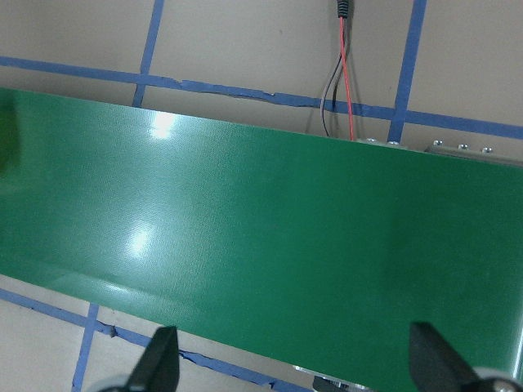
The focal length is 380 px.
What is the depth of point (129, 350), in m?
0.349
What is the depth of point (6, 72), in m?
0.401
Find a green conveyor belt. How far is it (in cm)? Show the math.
Position in the image: (292, 248)
Endpoints: (241, 347), (274, 130)
Apparent span = √((274 − 241)² + (347 − 130)²) = 219 px
Actual span ≈ 14.6 cm
Depth = focal length × actual span ÷ apparent span = 380 × 14.6 ÷ 219 = 25.3 cm
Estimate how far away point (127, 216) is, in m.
0.276
